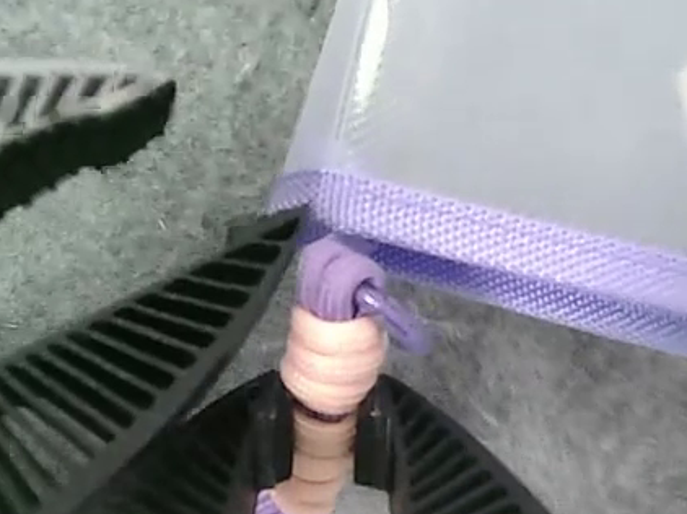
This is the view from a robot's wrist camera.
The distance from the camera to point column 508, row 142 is 22 cm.
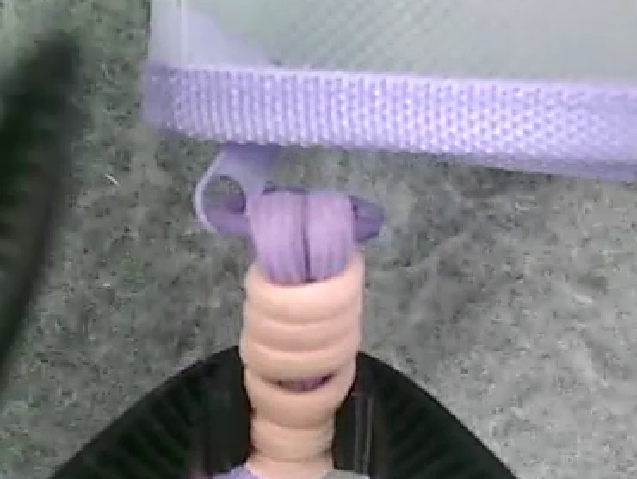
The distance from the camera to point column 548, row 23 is 17 cm.
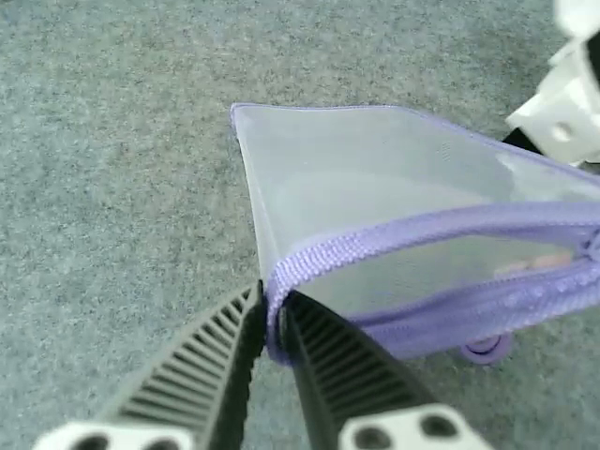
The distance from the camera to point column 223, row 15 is 34 cm.
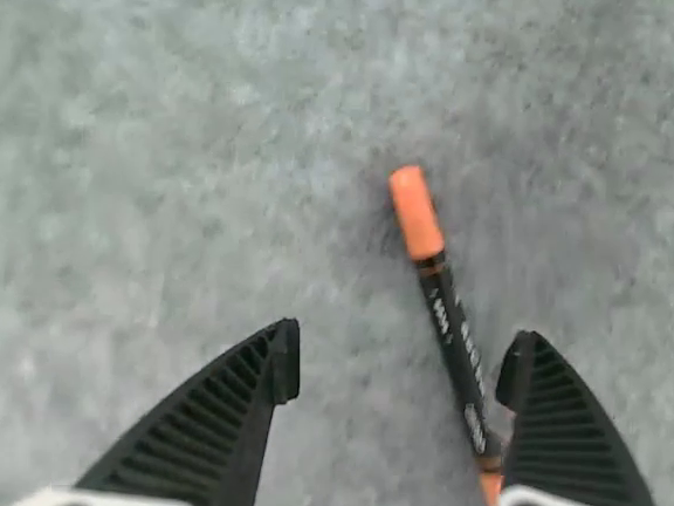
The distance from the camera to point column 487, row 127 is 16 cm.
